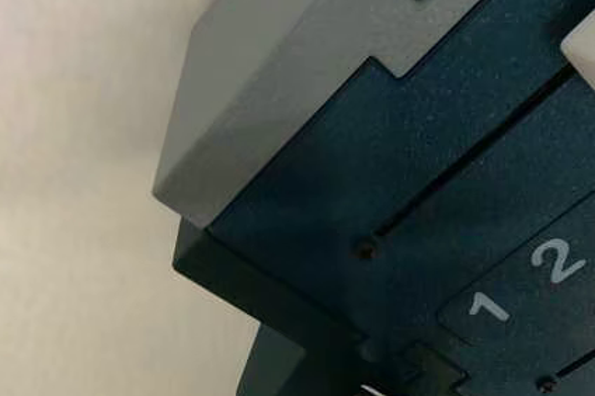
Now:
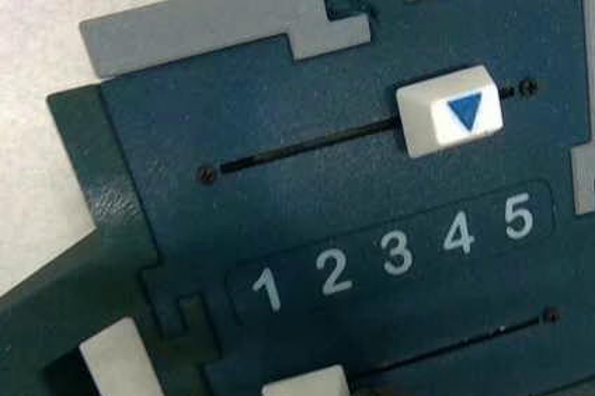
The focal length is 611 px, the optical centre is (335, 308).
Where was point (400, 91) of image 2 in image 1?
moved
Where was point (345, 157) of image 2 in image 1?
moved
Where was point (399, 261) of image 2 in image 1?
moved
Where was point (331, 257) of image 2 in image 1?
moved
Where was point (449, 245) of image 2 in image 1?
moved
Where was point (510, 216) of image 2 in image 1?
moved
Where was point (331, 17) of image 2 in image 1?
moved
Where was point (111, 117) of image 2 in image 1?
moved
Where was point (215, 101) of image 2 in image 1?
moved
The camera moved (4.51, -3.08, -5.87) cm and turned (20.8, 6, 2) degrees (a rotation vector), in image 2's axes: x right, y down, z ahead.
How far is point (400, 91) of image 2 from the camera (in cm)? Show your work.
Same point in image 1: it moved, so can't triangulate
Depth by eye ~ 12.1 cm
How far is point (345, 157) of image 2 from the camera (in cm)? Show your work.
Same point in image 1: it moved, so can't triangulate
Depth by eye ~ 12.9 cm
